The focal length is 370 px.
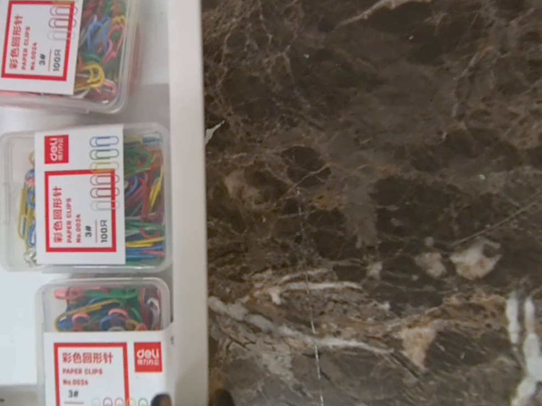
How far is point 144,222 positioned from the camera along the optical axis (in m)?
0.13

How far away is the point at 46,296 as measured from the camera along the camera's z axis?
130mm

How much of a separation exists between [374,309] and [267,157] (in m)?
0.07

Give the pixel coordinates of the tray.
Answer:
[189,103]

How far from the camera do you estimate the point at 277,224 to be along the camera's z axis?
0.516 ft

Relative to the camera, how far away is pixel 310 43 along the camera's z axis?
15.9 centimetres

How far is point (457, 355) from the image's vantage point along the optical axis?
15.9 centimetres

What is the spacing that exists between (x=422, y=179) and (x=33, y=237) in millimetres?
151

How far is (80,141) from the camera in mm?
126

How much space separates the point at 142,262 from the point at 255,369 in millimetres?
65

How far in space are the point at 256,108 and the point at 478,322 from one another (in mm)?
113

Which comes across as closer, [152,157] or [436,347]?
[152,157]

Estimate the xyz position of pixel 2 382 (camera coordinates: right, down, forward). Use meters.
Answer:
(-0.118, 0.074, 0.143)

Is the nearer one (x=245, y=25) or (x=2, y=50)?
(x=2, y=50)

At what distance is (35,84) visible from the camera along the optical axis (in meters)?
0.12

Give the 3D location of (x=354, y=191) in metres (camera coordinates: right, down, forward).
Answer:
(0.031, -0.004, 0.158)

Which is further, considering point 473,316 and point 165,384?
point 473,316

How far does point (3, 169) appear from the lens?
13.1cm
